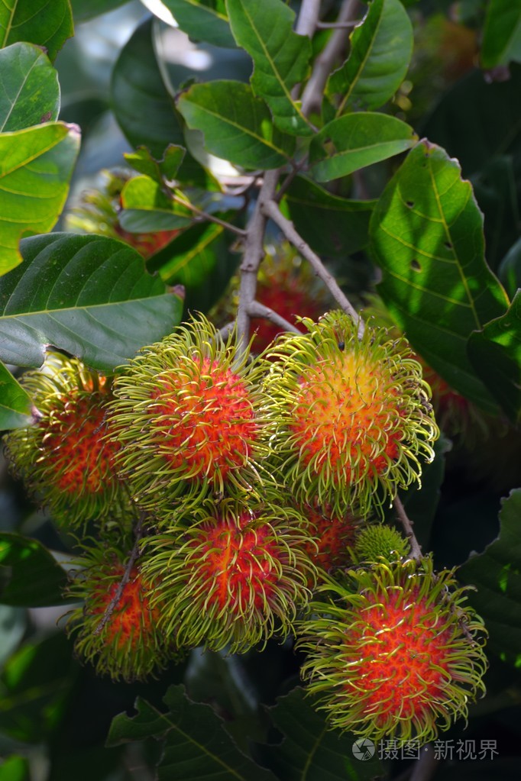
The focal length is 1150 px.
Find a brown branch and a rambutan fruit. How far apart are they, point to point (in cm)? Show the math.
Brown branch: at (312, 259), depth ≈ 38.0 cm
Rambutan fruit: at (349, 414), depth ≈ 34.9 cm
Offset across the image ≈ 5.2 cm
Depth offset = 38.0 - 34.9 = 3.1 cm
Total distance = √(offset across the image² + depth offset²) = √(5.2² + 3.1²) = 6.1 cm
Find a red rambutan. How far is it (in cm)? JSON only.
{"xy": [394, 652], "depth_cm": 33.8}
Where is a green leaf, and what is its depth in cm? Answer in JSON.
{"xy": [435, 265], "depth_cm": 40.2}
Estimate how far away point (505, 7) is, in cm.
49.1
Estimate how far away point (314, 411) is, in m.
0.35
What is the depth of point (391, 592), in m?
0.35
